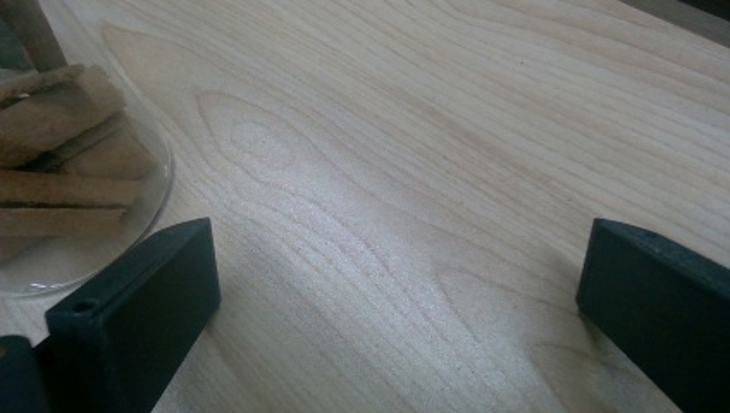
The distance between the camera and the point at [226, 190] comes out to nine centimetres.
The distance between the lens and the point at [219, 326] is eight centimetres.
Going straight from the point at [562, 212] to the point at [266, 338] covers seven centimetres.
From the viewpoint of this photo, the point at [266, 338] is eight centimetres away.
From where the picture was taken, the point at [729, 238] is about nine centimetres away.
The point at [729, 238] and the point at [219, 326] sit about twelve centimetres from each other.
The picture puts the point at [562, 212] at a depth of nine centimetres.
